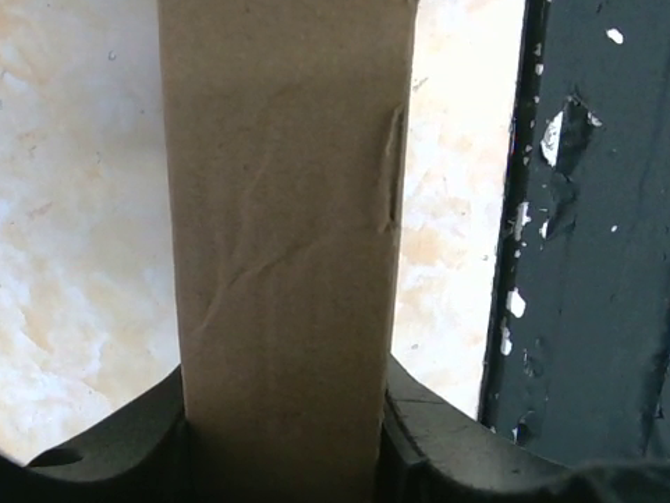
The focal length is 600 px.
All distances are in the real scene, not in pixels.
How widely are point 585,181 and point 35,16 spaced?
7.59 inches

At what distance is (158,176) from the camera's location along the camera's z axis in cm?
21.1

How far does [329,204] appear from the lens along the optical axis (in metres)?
0.077

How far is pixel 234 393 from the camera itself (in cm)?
8.6

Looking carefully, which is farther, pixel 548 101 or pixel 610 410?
pixel 610 410

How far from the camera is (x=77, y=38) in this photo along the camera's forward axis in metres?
0.195

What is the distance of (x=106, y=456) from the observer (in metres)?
0.071

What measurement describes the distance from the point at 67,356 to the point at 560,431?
0.202 m

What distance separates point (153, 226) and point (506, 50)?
135mm

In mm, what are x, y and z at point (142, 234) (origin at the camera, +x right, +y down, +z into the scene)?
(-71, -6, 219)

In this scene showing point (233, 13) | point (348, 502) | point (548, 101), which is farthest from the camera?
point (548, 101)

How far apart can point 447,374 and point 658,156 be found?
0.351ft

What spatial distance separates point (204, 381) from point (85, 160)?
0.494ft

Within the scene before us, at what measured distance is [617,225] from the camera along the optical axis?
0.715 ft

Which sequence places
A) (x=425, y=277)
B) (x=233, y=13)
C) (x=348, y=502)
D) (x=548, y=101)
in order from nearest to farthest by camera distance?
1. (x=233, y=13)
2. (x=348, y=502)
3. (x=548, y=101)
4. (x=425, y=277)

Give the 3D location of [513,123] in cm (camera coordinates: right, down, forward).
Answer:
(5.9, -4.3, 20.7)

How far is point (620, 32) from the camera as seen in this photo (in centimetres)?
19.6

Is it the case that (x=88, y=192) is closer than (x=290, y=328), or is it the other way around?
(x=290, y=328)

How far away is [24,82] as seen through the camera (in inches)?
7.82

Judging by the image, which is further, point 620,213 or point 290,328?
point 620,213

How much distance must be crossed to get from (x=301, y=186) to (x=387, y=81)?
0.016 m

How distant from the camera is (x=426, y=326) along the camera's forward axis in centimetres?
23.3

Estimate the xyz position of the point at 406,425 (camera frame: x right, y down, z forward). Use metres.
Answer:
(0.010, 0.026, 0.089)
